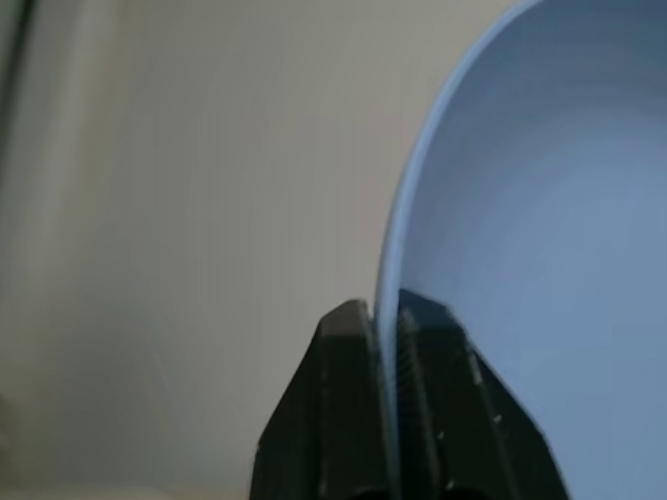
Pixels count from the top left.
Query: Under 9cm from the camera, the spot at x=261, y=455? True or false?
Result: True.
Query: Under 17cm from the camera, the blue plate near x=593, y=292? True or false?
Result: True.
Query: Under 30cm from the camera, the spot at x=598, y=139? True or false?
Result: True.
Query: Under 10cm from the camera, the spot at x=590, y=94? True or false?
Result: False.
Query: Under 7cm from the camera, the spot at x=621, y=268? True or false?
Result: False.
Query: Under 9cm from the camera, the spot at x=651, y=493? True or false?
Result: False.
